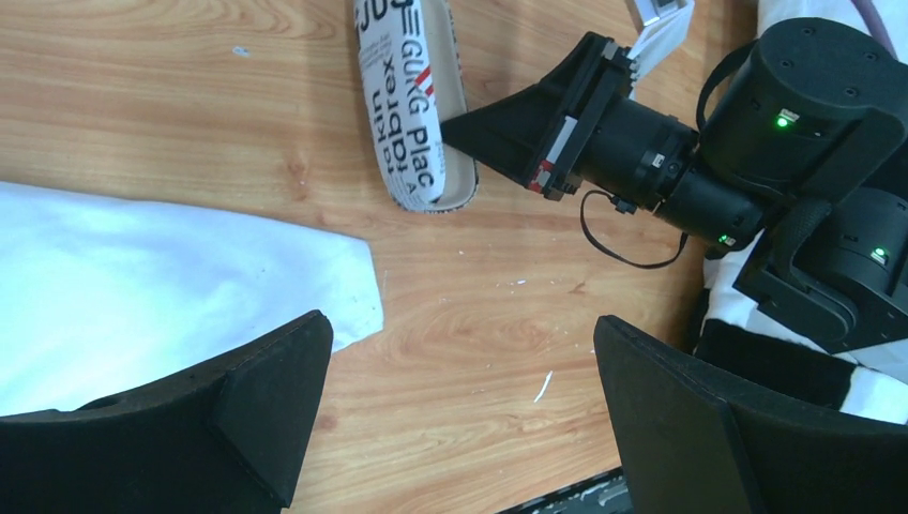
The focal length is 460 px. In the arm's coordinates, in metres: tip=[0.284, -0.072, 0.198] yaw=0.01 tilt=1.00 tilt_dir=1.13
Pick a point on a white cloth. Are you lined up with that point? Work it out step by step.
White cloth: pixel (146, 284)
Spot straight below the gripper: (308, 283)
Offset right in the picture ≈ -0.088 m
Offset up in the picture ≈ 0.002 m
Picture right, in the arm's axes = (cos(yaw), sin(yaw)) = (cos(0.01), sin(0.01)) = (1.000, 0.010)
Picture up, in the arm's axes = (-sin(yaw), cos(yaw)) = (-0.010, 1.000)
Move = offset right × picture right + offset up × picture up = -0.088 × (1.000, 0.010) + 0.002 × (-0.010, 1.000) = (-0.088, 0.001) m
Target = tip + move = (0.284, -0.072) + (-0.088, 0.001) = (0.196, -0.071) m
Distance to move = √((-0.088)² + 0.001²) = 0.088 m
Lined up (within 0.02 m)? 0.088 ≥ 0.02, so no
